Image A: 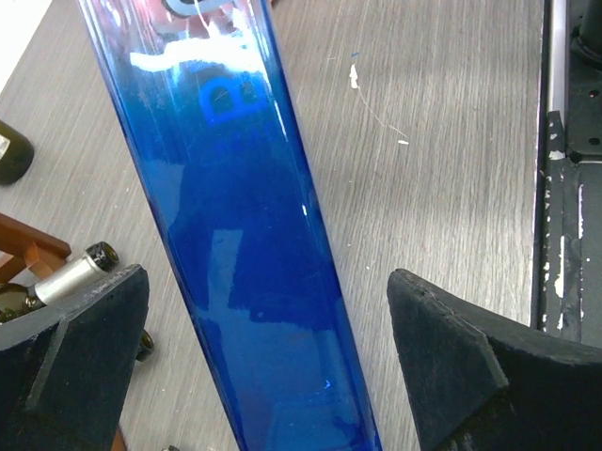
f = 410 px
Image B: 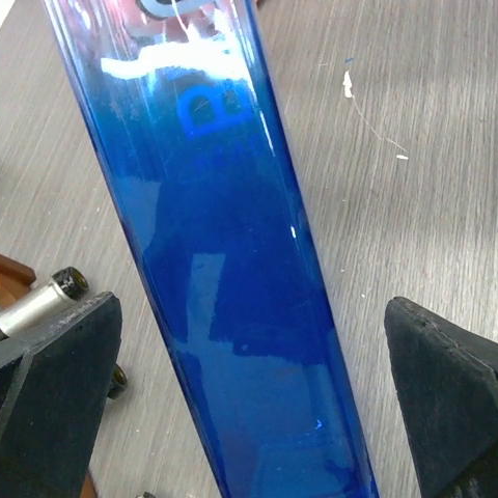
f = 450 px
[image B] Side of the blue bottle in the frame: left.
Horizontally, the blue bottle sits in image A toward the left.
